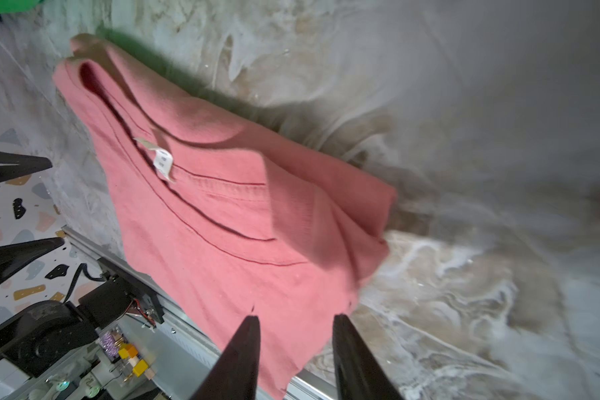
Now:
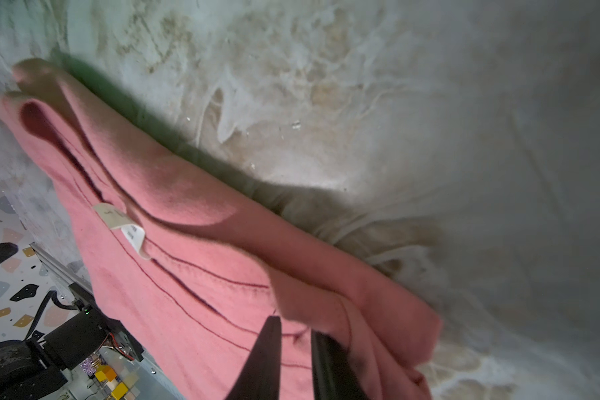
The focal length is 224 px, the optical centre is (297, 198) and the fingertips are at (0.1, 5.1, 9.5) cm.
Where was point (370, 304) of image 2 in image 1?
[341, 188]
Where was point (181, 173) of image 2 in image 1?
[202, 107]
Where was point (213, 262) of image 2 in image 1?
[224, 168]
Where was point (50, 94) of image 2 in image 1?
[99, 58]
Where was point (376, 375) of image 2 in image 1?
[340, 240]
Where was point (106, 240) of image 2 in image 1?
[138, 190]
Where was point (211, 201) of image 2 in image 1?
[225, 122]
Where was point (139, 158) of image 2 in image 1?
[170, 96]
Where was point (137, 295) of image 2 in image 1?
[162, 236]
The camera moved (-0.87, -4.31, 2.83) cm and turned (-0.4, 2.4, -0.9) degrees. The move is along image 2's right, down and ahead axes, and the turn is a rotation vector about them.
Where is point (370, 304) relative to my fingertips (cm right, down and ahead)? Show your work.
In image 1: (341, 188)
Lens distortion: small
With the camera's turn undone = (341, 188) rotated by (0.4, -2.4, 0.9) degrees = (332, 187)
Shift in y = 187 − 304 = -117 px
Pixels from centre = 187 − 198 = -11 px
Depth = (focal length × move down − pixels from centre × move ahead) / shift = (224 × (-4.31) − (-11) × 2.83) / (-117) = (-965.44 − (-31.13)) / (-117) = -934.31 / (-117) = 8.0 cm
Right of the camera ≈ 2.6 cm
Down from the camera ≈ 3.5 cm
From the fingertips = (right, down, depth) − fingertips = (2.6, 3.5, 8.0) − (0.1, 5.1, 9.5) = (2.5, -1.6, -1.5) cm
Between the fingers? no
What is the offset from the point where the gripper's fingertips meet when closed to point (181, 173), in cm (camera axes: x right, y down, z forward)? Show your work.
In image 1: (202, 107)
Lens distortion: small
With the camera's turn undone = (202, 107) rotated by (0.4, -2.4, 0.9) degrees = (192, 102)
Shift in y = 102 − 173 = -71 px
Pixels from centre = 102 − 198 = -96 px
Depth = (focal length × move down − pixels from centre × move ahead) / shift = (224 × (-4.31) − (-96) × 2.83) / (-71) = (-965.44 − (-271.68)) / (-71) = -693.76 / (-71) = 9.8 cm
Right of the camera = (x − centre x) × depth / focal length = (181 − 297) × 9.8 / 224 = -5.1 cm
Down from the camera = (y − centre y) × depth / focal length = (173 − 198) × 9.8 / 224 = -1.1 cm
From the fingertips = (right, down, depth) − fingertips = (-5.1, -1.1, 9.8) − (0.1, 5.1, 9.5) = (-5.2, -6.2, 0.3) cm
Between the fingers? no
